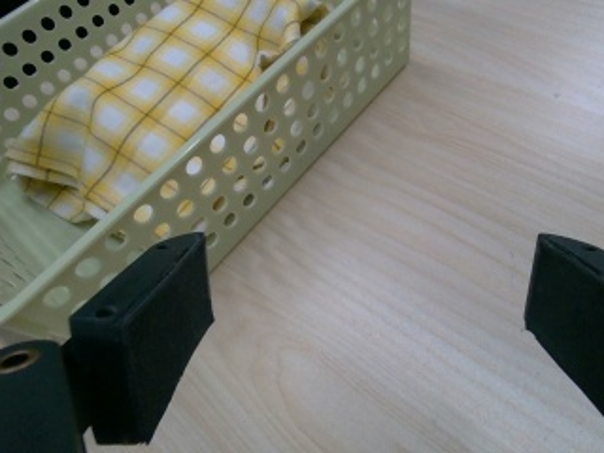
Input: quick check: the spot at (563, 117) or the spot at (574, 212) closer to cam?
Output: spot at (574, 212)
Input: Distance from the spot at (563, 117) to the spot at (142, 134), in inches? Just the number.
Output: 10.1
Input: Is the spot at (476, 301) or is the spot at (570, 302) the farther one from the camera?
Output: spot at (476, 301)
